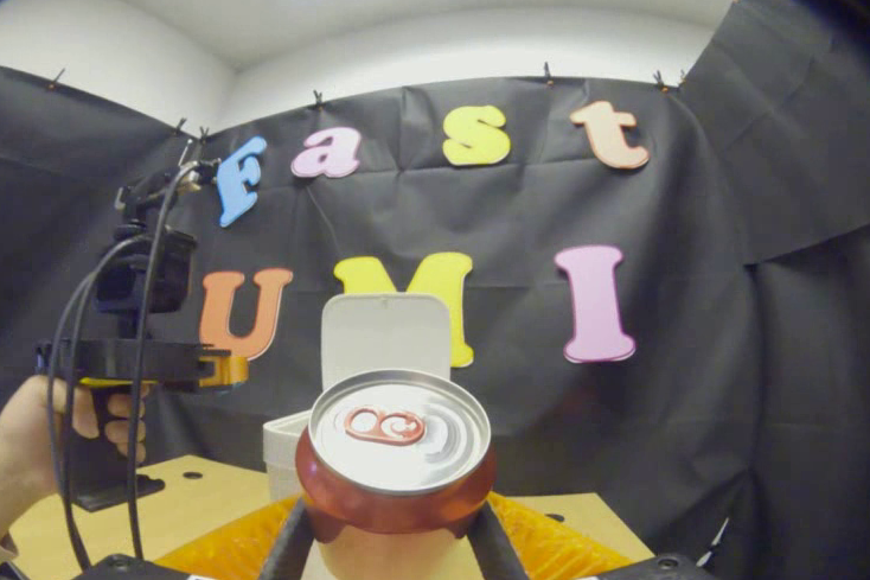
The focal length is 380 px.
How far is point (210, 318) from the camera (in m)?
1.037
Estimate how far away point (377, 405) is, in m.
0.114
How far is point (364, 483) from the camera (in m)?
0.090
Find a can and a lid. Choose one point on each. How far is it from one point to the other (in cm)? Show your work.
Can: pixel (395, 445), depth ≈ 10.2 cm
Lid: pixel (384, 332), depth ≈ 53.8 cm
Difference in the image plane ≈ 3.7 cm
Depth difference = 53.8 − 10.2 = 43.6 cm
Straight-line distance = √(difference in the image plane² + depth difference²) = √(3.7² + 43.6²) = 43.8 cm
